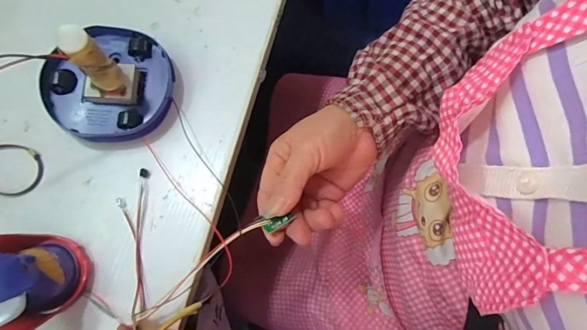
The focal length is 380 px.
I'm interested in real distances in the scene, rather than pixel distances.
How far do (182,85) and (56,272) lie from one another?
0.19m

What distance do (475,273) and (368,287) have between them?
0.22 metres

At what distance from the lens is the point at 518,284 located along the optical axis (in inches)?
8.27

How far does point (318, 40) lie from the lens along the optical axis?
73.5 centimetres

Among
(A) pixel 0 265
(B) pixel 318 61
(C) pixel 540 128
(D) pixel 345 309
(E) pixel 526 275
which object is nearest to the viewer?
(E) pixel 526 275

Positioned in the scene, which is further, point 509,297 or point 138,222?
point 138,222

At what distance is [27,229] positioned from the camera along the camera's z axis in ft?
1.08

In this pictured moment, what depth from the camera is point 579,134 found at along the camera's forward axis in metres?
0.21

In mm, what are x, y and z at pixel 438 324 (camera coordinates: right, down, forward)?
(142, 155, 370)

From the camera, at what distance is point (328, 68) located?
0.80 m

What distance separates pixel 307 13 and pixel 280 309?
50.1cm

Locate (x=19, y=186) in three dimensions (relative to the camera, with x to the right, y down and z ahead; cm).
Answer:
(-24.4, 1.9, 33.8)

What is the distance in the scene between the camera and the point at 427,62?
0.33 metres

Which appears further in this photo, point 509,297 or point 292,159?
point 292,159

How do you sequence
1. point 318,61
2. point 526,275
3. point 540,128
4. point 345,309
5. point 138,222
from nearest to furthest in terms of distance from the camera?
point 526,275 < point 540,128 < point 138,222 < point 345,309 < point 318,61

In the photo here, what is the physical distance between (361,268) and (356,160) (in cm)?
20.6

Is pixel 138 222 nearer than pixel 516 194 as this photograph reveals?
No

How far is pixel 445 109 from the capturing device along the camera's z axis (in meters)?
0.28

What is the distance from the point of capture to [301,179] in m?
0.29

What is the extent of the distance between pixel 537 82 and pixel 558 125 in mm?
30

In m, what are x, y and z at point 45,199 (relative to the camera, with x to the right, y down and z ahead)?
(-0.220, 0.031, 0.336)

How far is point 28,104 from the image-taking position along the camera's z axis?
358 mm

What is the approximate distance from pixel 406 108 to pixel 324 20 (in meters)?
0.45
